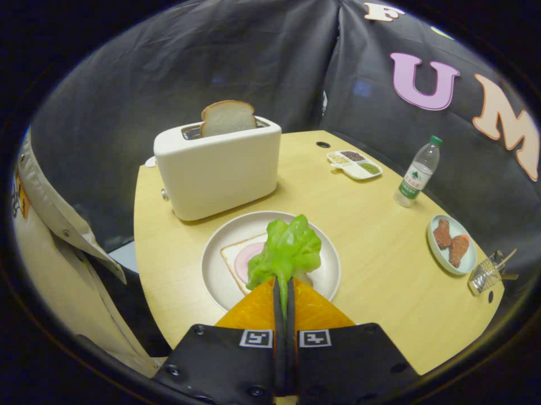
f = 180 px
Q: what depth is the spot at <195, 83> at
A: 537 mm
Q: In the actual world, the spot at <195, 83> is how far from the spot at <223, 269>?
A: 755 mm
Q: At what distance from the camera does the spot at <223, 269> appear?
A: 251 mm
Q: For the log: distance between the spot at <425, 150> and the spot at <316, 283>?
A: 411 mm
